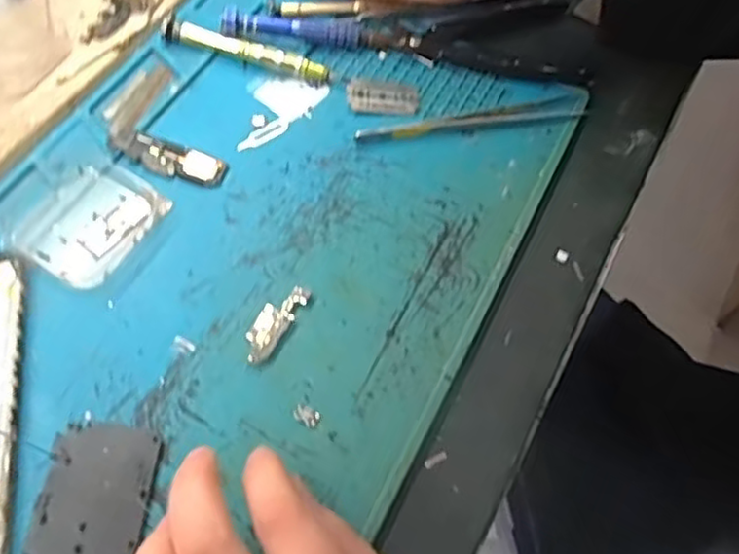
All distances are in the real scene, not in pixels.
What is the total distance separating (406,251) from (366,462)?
0.348ft

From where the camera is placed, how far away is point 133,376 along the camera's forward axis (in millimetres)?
312

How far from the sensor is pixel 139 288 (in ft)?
1.088

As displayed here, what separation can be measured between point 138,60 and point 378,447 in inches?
10.45

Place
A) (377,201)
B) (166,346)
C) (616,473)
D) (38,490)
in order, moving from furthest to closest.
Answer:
(616,473) → (377,201) → (166,346) → (38,490)

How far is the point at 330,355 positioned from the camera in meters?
0.326

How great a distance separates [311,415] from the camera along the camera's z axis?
1.014 feet

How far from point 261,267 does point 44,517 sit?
14.1 centimetres

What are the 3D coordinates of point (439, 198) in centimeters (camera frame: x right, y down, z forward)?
(3.7, -4.3, 37.2)

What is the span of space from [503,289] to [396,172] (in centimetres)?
8.5

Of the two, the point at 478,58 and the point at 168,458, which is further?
the point at 478,58

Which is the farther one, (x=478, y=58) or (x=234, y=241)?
(x=478, y=58)

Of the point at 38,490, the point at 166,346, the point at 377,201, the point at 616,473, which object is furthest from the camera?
the point at 616,473

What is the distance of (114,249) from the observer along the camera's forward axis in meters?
0.338

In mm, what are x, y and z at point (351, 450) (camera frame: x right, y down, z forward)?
(-9, 72, 306)

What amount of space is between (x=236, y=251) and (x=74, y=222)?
84 millimetres

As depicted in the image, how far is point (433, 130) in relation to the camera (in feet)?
1.279

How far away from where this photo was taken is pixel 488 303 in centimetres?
34.4

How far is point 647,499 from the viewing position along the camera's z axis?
549mm

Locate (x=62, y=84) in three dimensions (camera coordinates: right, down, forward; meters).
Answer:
(-0.186, -0.117, 0.396)

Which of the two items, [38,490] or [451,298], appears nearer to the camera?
[38,490]

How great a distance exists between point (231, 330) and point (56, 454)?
3.53 inches

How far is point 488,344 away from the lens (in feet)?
1.102
